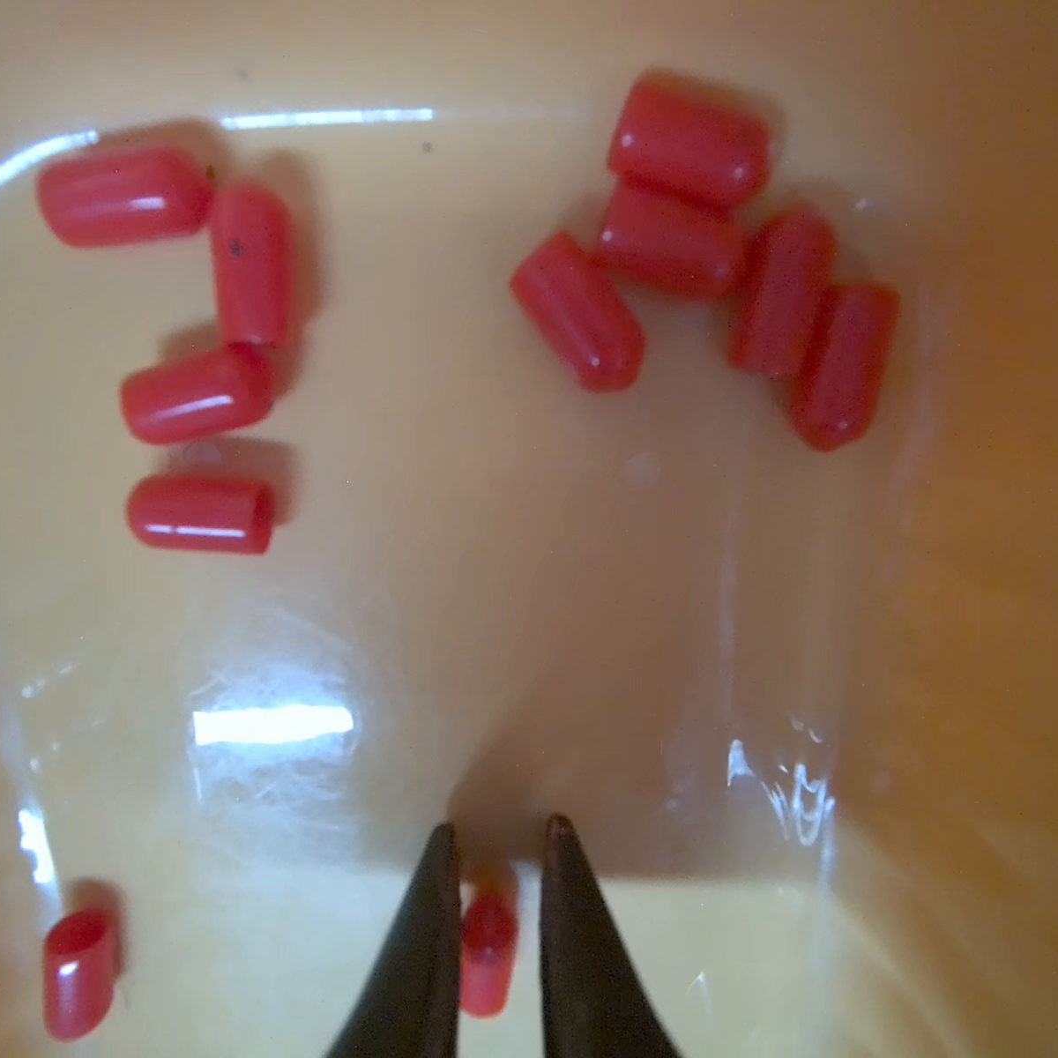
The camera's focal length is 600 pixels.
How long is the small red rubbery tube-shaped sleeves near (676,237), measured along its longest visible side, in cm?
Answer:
1.7 cm
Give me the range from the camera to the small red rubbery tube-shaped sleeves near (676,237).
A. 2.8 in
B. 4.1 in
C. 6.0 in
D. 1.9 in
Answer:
A.
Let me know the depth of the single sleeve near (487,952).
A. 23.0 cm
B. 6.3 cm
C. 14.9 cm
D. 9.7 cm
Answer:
D.
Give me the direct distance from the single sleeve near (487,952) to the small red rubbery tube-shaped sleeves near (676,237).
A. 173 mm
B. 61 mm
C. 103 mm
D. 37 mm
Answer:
C.
